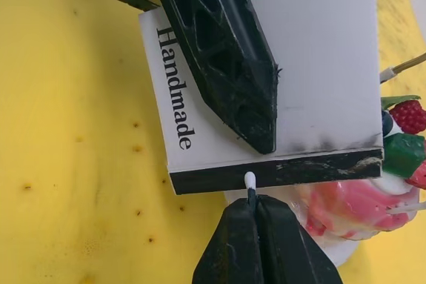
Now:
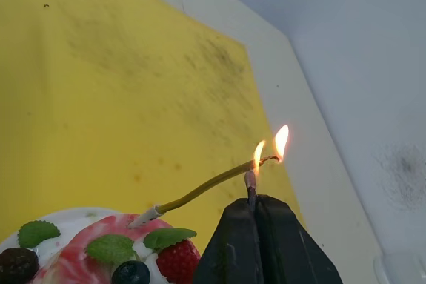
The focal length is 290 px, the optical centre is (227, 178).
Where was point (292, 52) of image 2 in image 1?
out of view
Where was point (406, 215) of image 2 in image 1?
out of view
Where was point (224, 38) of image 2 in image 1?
out of view
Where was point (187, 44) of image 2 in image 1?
out of view
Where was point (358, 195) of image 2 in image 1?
out of view
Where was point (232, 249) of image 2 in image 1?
on the gripper
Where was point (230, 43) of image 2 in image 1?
out of view
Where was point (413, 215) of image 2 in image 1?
out of view
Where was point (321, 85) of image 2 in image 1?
out of view
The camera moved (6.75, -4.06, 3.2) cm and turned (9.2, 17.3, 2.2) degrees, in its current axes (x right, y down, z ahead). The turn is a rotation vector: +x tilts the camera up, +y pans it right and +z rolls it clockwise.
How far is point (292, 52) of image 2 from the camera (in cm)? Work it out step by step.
Same point in image 1: out of view, so can't triangulate
Estimated depth ~ 69.5 cm
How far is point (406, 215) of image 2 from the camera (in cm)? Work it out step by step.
Same point in image 1: out of view, so can't triangulate
Estimated depth ~ 50.7 cm
